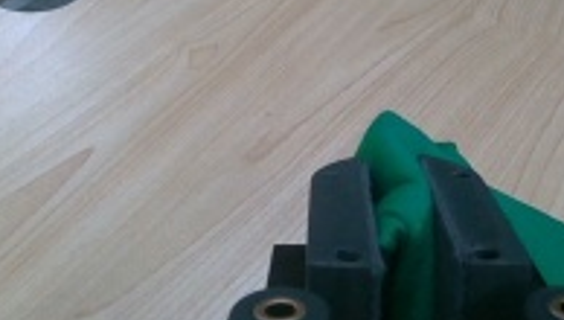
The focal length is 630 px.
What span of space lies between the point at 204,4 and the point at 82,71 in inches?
3.01

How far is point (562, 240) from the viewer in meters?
0.247

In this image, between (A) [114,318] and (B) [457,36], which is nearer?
(A) [114,318]

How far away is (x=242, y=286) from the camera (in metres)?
0.226

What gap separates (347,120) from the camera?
28.6cm

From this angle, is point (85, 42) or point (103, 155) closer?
point (103, 155)

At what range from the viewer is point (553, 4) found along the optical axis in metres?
0.364

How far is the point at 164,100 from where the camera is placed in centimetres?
28.4

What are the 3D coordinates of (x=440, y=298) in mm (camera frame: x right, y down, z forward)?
(22, 19, 85)

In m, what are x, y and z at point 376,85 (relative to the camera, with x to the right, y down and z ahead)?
(0.046, -0.036, 0.303)

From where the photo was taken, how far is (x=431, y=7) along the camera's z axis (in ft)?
1.146

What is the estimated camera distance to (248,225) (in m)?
0.244

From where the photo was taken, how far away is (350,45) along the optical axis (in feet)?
1.053

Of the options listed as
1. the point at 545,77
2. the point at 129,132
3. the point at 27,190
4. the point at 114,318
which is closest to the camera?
the point at 114,318

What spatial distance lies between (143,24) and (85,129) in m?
0.073

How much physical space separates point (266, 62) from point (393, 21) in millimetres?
80

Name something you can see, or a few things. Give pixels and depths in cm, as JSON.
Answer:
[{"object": "cloth", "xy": [408, 225], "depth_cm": 9.3}]
